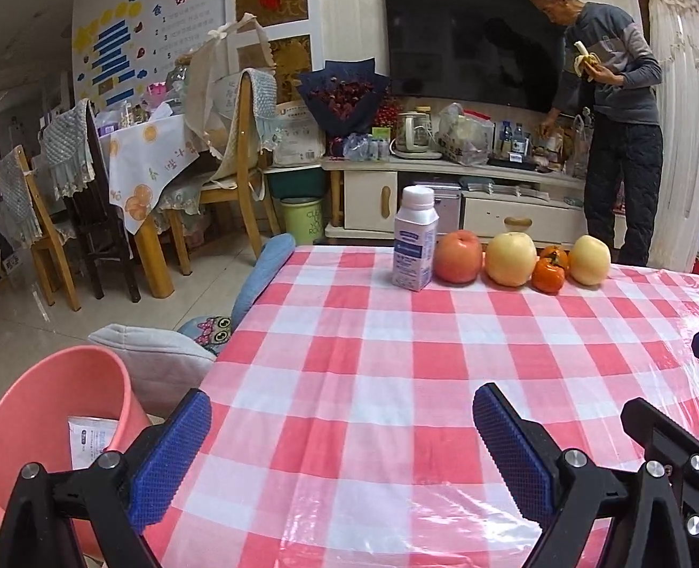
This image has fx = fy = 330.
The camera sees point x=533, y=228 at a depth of 138 centimetres.
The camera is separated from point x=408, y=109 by 147 centimetres.
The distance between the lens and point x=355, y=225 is 153 centimetres.
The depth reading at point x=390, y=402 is 28 centimetres.
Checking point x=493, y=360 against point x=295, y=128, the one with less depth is point x=493, y=360.
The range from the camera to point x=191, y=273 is 149 centimetres.
